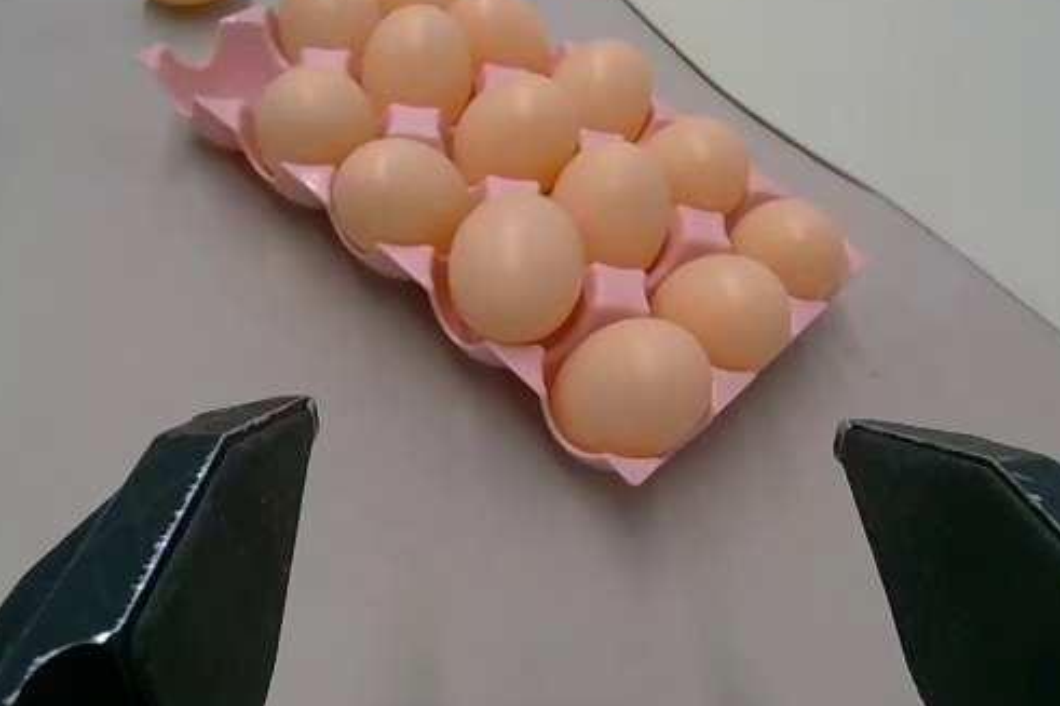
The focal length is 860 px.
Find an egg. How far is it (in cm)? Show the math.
Pixel: (517, 264)
Edge pixels: (514, 195), (514, 342)
Size in the image = 342 − 195 = 147 px
Real size ≈ 4.3 cm
Depth = focal length × real size / size in the image = 860 × 4.3 / 147 = 25.2 cm
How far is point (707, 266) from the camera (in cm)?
26.2
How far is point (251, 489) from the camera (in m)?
0.080
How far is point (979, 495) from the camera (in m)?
0.076
